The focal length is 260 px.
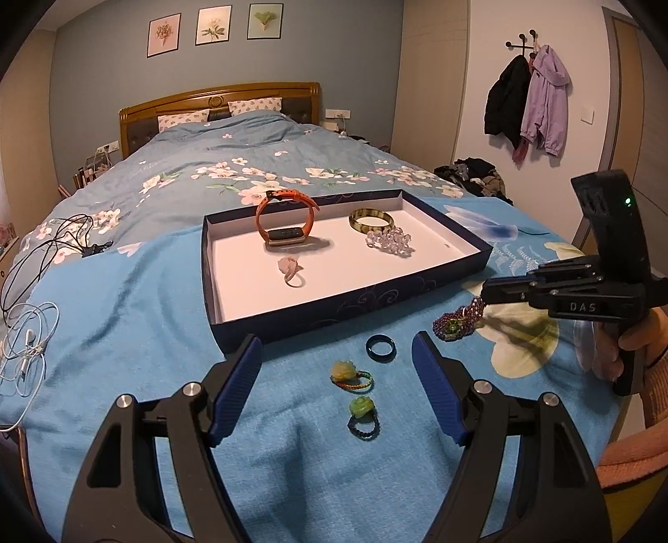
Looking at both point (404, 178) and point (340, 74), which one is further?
point (340, 74)

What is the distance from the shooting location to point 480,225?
0.382 meters

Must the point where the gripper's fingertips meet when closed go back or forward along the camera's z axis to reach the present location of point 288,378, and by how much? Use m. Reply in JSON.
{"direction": "forward", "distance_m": 0.030}

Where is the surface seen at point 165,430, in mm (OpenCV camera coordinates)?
(-56, 52, 58)

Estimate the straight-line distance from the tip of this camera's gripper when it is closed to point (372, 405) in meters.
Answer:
0.054

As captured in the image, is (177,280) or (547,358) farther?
(177,280)

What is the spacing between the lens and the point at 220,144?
113.1 cm

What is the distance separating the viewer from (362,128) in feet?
7.667

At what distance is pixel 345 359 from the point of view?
0.579ft

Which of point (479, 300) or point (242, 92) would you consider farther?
point (242, 92)

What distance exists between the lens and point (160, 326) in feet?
0.581

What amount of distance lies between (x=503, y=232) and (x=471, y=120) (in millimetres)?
1759

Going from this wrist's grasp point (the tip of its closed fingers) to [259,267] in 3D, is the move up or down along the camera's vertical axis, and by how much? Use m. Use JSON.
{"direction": "up", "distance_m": 0.037}

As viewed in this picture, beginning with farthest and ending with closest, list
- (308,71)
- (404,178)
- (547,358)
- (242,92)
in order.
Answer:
(308,71), (242,92), (404,178), (547,358)

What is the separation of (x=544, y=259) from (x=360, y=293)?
0.344 m

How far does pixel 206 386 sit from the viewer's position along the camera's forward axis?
0.075 m

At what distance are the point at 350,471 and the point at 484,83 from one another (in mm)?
2167

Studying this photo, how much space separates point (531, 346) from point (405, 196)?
29.0cm

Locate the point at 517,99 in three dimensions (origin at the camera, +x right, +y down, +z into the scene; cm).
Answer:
(109.1, -103.1, 100.0)

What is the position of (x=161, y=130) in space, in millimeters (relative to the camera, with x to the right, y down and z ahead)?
(-1382, -1092, 1452)

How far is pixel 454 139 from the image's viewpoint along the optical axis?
1757 millimetres

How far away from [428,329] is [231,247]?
22.7 centimetres

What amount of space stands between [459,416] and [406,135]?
2.700 metres

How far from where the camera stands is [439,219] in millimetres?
335

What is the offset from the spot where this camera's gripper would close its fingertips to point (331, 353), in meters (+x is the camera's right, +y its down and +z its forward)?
(-0.003, 0.026, 0.050)

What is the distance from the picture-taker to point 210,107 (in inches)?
62.97

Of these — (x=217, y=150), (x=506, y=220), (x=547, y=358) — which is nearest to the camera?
(x=547, y=358)
